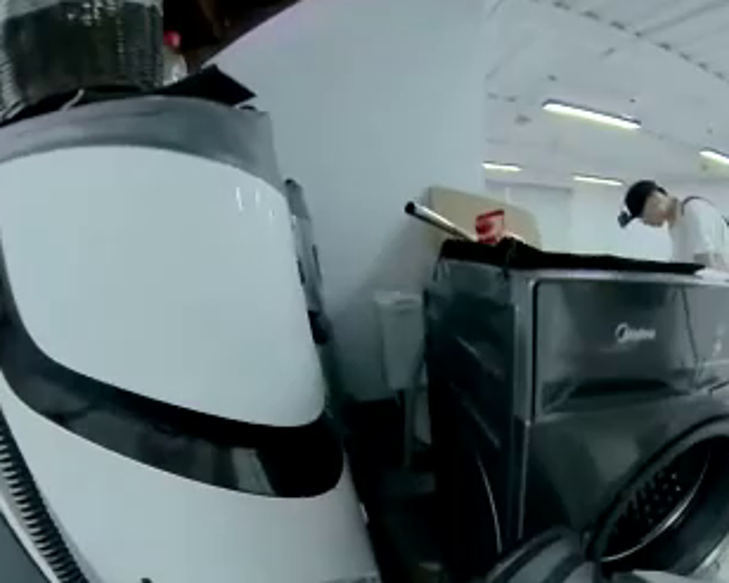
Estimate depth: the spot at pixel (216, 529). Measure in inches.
13.7 in
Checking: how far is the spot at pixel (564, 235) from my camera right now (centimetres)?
569.4 cm
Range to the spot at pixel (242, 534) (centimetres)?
35.8 cm
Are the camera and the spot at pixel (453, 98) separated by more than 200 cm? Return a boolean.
false
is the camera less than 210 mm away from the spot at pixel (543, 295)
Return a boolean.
false
